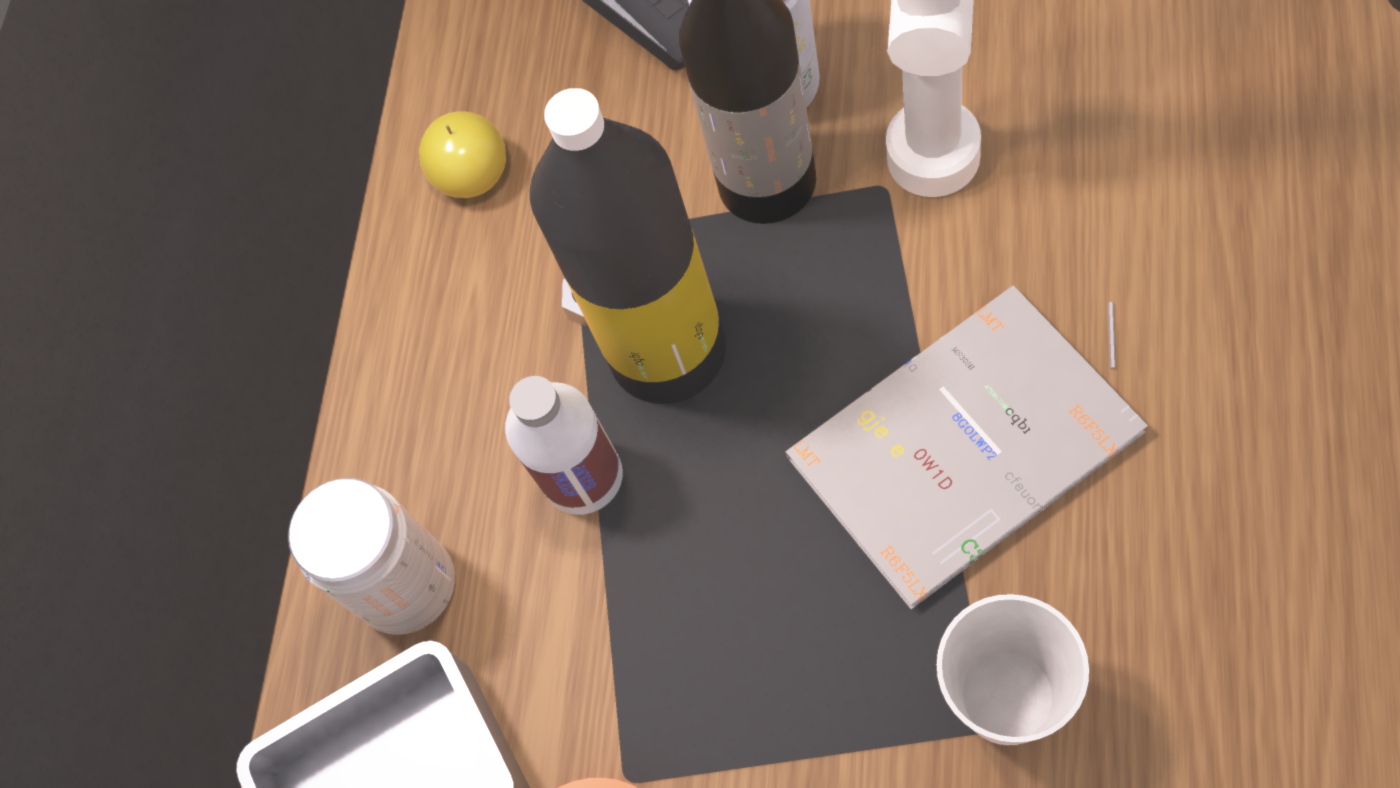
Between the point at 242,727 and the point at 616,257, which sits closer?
the point at 616,257

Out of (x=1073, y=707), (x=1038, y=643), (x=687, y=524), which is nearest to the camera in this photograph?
(x=1073, y=707)

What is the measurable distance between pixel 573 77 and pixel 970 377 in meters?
0.416

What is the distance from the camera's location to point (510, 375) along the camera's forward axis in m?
1.123

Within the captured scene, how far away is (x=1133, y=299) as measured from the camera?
1.073 metres

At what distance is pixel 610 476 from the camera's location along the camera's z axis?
3.437 ft

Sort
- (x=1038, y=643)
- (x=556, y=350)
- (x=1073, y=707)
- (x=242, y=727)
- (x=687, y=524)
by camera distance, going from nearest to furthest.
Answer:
1. (x=1073, y=707)
2. (x=1038, y=643)
3. (x=687, y=524)
4. (x=556, y=350)
5. (x=242, y=727)

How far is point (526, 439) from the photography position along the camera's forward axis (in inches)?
38.24

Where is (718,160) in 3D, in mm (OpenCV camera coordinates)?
(13, -167, 1079)

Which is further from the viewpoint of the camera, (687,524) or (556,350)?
(556,350)

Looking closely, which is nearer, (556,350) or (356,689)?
(356,689)

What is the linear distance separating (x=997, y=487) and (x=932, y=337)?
0.127 metres

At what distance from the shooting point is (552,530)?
3.509ft

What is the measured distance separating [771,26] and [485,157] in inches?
11.24

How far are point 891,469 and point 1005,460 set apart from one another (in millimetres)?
77

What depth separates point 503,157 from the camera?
1.165 meters

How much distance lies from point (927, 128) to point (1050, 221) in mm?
121

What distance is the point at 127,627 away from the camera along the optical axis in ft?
3.935

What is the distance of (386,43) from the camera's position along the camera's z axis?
168.7 cm

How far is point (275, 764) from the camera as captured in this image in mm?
1019

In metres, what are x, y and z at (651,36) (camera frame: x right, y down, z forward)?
(-0.038, -0.283, 1.194)

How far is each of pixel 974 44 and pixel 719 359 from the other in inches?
13.02

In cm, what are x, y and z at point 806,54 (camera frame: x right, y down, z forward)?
(7.9, -25.2, 111.9)
